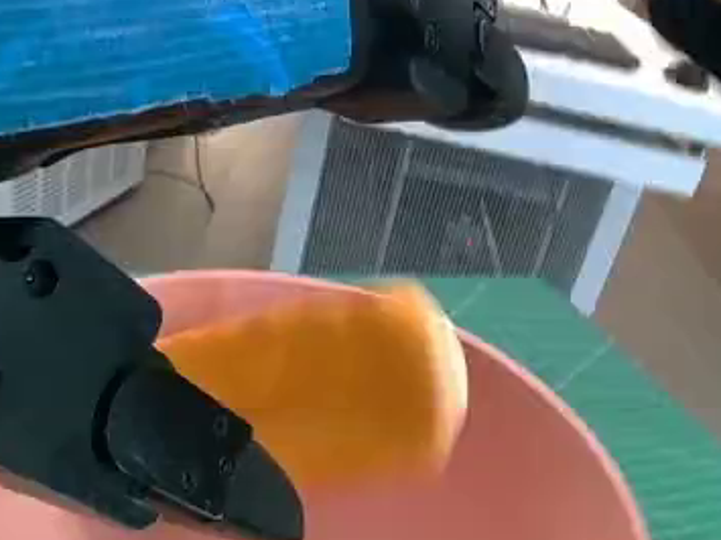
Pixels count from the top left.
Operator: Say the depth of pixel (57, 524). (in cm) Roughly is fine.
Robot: 24
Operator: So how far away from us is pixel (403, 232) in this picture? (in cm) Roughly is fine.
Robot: 139
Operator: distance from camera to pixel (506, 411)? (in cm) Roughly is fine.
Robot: 29
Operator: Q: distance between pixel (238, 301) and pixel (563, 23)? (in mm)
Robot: 1062
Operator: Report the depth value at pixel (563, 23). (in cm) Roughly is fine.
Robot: 122
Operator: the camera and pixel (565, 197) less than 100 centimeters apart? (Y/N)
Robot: N
